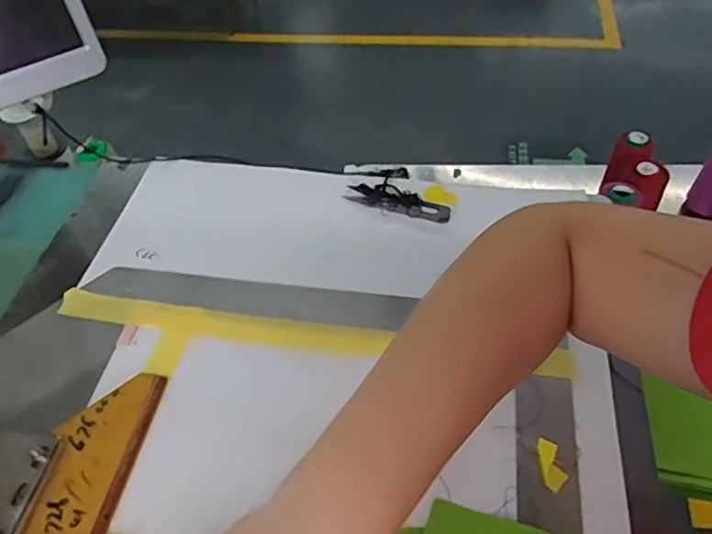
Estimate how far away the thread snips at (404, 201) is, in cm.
56.2
